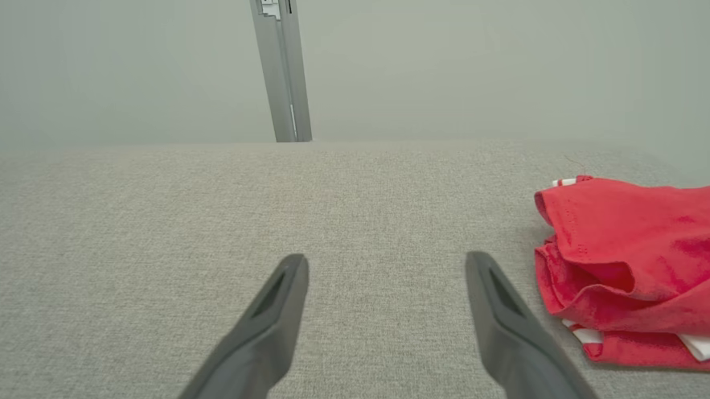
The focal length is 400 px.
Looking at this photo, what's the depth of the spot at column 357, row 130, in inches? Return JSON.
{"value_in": 31.3}
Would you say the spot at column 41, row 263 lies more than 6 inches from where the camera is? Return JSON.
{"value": true}
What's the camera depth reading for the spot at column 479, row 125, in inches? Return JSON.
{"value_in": 30.0}
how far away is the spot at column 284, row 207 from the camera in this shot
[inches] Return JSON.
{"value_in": 13.0}
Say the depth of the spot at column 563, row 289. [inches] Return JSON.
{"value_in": 8.6}
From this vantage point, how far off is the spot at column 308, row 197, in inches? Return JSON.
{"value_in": 13.6}
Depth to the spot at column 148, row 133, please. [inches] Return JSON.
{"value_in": 32.4}
